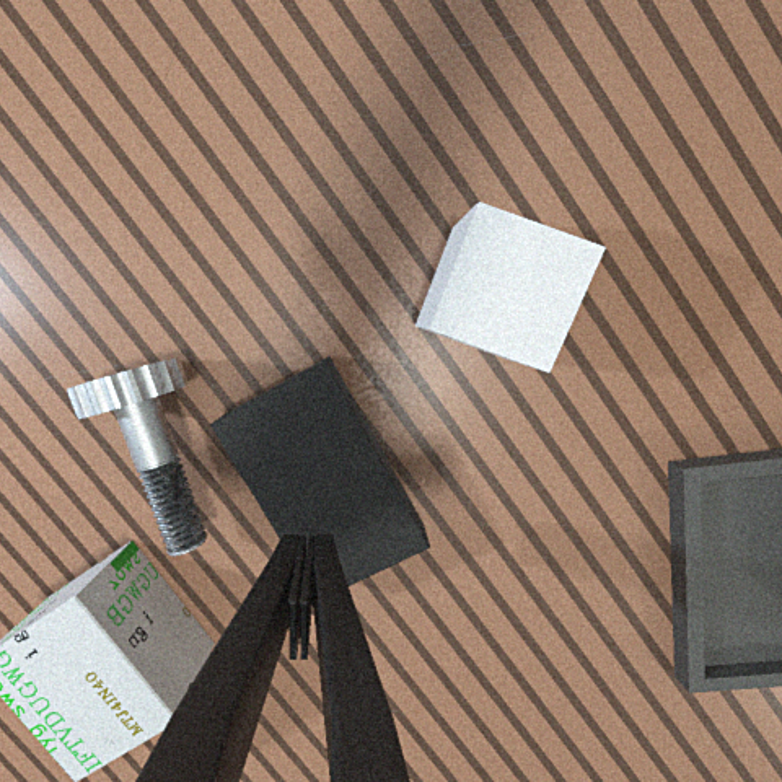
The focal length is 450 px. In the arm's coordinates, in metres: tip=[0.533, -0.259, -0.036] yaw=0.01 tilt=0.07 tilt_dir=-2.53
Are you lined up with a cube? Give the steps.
Cube: pixel (509, 285)
Spot straight below the gripper: (317, 514)
Gap right in the picture: about 0.073 m
Gap up in the picture: about 0.101 m
Picture right, in the arm's axes = (cos(yaw), sin(yaw)) = (cos(0.01), sin(0.01)) = (1.000, 0.010)
Picture up, in the arm's axes = (-sin(yaw), cos(yaw)) = (-0.010, 1.000)
Move = gap right * picture right + gap up * picture up = 0.073 * (1.000, 0.010) + 0.101 * (-0.010, 1.000) = (0.072, 0.102) m
New position = tip + move = (0.533, -0.259) + (0.072, 0.102) = (0.605, -0.157) m
Length of the move = sqrt(0.072^2 + 0.102^2) = 0.125 m
Lined up (within 0.02 m)? 0.125 >= 0.02, so no
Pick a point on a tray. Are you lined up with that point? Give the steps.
Tray: pixel (751, 567)
Spot straight below the gripper: (317, 514)
Gap right in the picture: about 0.212 m
Gap up in the picture: about -0.030 m
Picture right, in the arm's axes = (cos(yaw), sin(yaw)) = (cos(0.01), sin(0.01)) = (1.000, 0.010)
Picture up, in the arm's axes = (-sin(yaw), cos(yaw)) = (-0.010, 1.000)
Move = gap right * picture right + gap up * picture up = 0.212 * (1.000, 0.010) + (-0.030) * (-0.010, 1.000) = (0.212, -0.028) m
New position = tip + move = (0.533, -0.259) + (0.212, -0.028) = (0.745, -0.287) m
Length of the move = sqrt(0.212^2 + (-0.028)^2) = 0.214 m
Lined up (within 0.02 m)? 0.214 >= 0.02, so no
